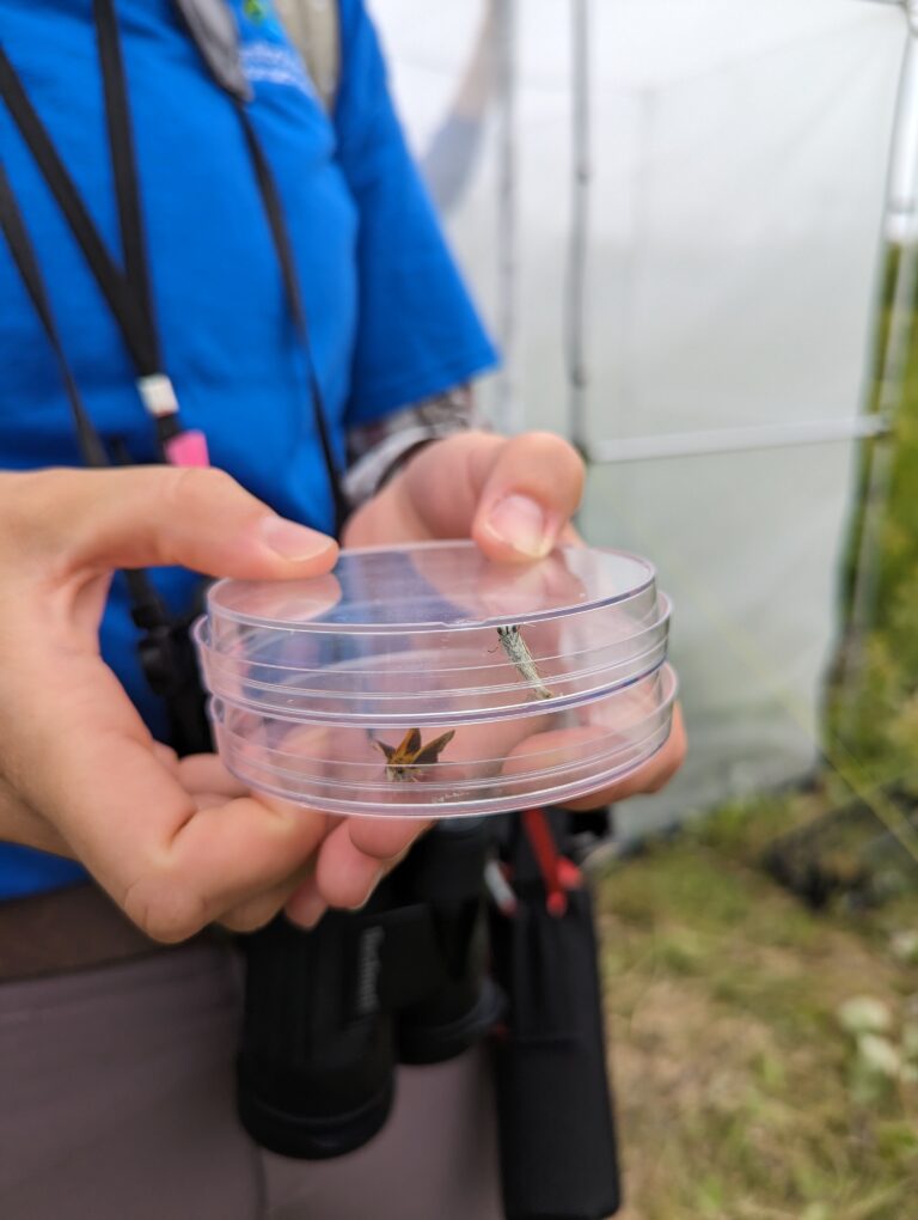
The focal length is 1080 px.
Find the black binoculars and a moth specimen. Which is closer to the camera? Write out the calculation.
Black binoculars: pixel (367, 999), depth ≈ 27.8 cm
Moth specimen: pixel (412, 754), depth ≈ 23.1 cm
Depths: 23.1 < 27.8
Closer to the camera: moth specimen
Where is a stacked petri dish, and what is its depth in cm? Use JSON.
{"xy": [440, 681], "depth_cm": 23.0}
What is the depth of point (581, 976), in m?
0.350
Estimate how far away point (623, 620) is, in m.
0.250
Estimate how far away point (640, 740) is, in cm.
24.6
